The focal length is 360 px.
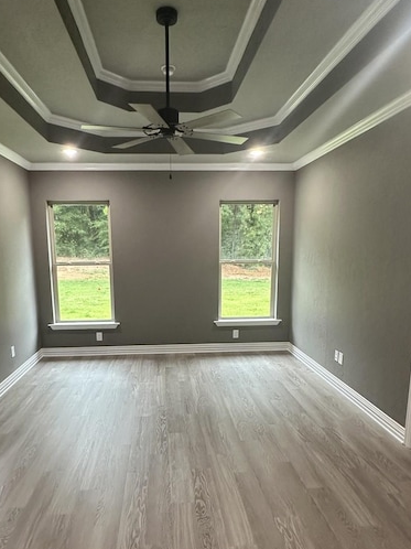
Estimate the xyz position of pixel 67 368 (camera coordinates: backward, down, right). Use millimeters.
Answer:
(-4472, 1255, -1816)

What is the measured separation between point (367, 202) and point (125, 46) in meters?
2.39

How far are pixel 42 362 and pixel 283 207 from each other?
3984 mm

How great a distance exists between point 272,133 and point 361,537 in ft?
11.9

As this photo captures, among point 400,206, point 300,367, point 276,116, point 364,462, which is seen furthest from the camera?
point 300,367

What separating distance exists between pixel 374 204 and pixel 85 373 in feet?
12.0

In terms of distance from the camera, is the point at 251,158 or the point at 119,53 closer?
the point at 119,53

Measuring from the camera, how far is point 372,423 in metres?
3.11

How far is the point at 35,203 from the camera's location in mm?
4775

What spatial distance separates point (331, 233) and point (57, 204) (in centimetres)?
353

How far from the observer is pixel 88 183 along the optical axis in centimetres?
487

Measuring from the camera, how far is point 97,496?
2.07 m

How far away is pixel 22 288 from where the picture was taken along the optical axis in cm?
433

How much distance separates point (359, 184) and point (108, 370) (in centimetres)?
348

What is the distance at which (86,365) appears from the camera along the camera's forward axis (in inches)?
181

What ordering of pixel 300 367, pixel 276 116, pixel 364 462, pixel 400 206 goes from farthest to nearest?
pixel 300 367, pixel 276 116, pixel 400 206, pixel 364 462

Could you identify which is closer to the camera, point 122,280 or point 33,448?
point 33,448

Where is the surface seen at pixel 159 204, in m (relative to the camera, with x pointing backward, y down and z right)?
(-5.01, -0.92, -0.66)

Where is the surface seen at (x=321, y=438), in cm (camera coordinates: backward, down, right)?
(-286, 135, 94)

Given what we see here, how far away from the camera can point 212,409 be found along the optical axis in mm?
3347

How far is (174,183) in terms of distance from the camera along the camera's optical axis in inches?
197

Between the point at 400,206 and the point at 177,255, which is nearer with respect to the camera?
the point at 400,206

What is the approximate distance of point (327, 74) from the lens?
288 centimetres
